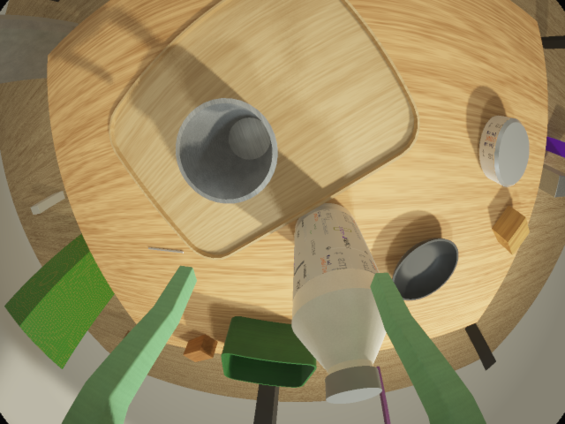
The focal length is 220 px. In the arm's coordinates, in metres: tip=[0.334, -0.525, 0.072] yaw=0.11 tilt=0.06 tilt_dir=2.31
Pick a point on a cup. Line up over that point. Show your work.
Cup: pixel (226, 150)
Going straight down, the gripper lands at: (291, 183)
Error right in the image ≈ -0.059 m
Error up in the image ≈ 0.034 m
Image right, in the arm's axes = (cos(yaw), sin(yaw)) = (cos(0.11), sin(0.11)) = (0.994, 0.110)
Image up, in the arm's axes = (-sin(yaw), cos(yaw)) = (-0.110, 0.994)
Move = error right · image right + error up · image up = -0.059 · (0.994, 0.110) + 0.034 · (-0.110, 0.994) = (-0.062, 0.027) m
Target = tip + move = (0.334, -0.525) + (-0.062, 0.027) = (0.272, -0.498) m
Length of the move = √((-0.062)² + 0.027²) = 0.068 m
Already lined up (within 0.02 m)? 0.068 ≥ 0.02, so no
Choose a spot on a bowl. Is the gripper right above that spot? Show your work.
Bowl: pixel (425, 268)
Going straight down, the gripper lands at: (291, 183)
Error right in the image ≈ 0.193 m
Error up in the image ≈ -0.107 m
Image right, in the arm's axes = (cos(yaw), sin(yaw)) = (cos(0.11), sin(0.11)) = (0.994, 0.110)
Image up, in the arm's axes = (-sin(yaw), cos(yaw)) = (-0.110, 0.994)
Move = error right · image right + error up · image up = 0.193 · (0.994, 0.110) + (-0.107) · (-0.110, 0.994) = (0.204, -0.085) m
Target = tip + move = (0.334, -0.525) + (0.204, -0.085) = (0.538, -0.610) m
Length of the move = √(0.204² + (-0.085)²) = 0.221 m
Lined up (within 0.02 m)? 0.221 ≥ 0.02, so no
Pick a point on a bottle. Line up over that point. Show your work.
Bottle: pixel (337, 302)
Going straight down, the gripper lands at: (291, 183)
Error right in the image ≈ 0.030 m
Error up in the image ≈ -0.026 m
Image right, in the arm's axes = (cos(yaw), sin(yaw)) = (cos(0.11), sin(0.11)) = (0.994, 0.110)
Image up, in the arm's axes = (-sin(yaw), cos(yaw)) = (-0.110, 0.994)
Move = error right · image right + error up · image up = 0.030 · (0.994, 0.110) + (-0.026) · (-0.110, 0.994) = (0.033, -0.023) m
Target = tip + move = (0.334, -0.525) + (0.033, -0.023) = (0.367, -0.548) m
Length of the move = √(0.033² + (-0.023)²) = 0.040 m
Already lined up (within 0.02 m)? 0.040 ≥ 0.02, so no
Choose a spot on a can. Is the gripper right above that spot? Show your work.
Can: pixel (504, 150)
Going straight down, the gripper lands at: (291, 183)
Error right in the image ≈ 0.237 m
Error up in the image ≈ 0.071 m
Image right, in the arm's axes = (cos(yaw), sin(yaw)) = (cos(0.11), sin(0.11)) = (0.994, 0.110)
Image up, in the arm's axes = (-sin(yaw), cos(yaw)) = (-0.110, 0.994)
Move = error right · image right + error up · image up = 0.237 · (0.994, 0.110) + 0.071 · (-0.110, 0.994) = (0.228, 0.097) m
Target = tip + move = (0.334, -0.525) + (0.228, 0.097) = (0.562, -0.428) m
Length of the move = √(0.228² + 0.097²) = 0.248 m
Lined up (within 0.02 m)? 0.248 ≥ 0.02, so no
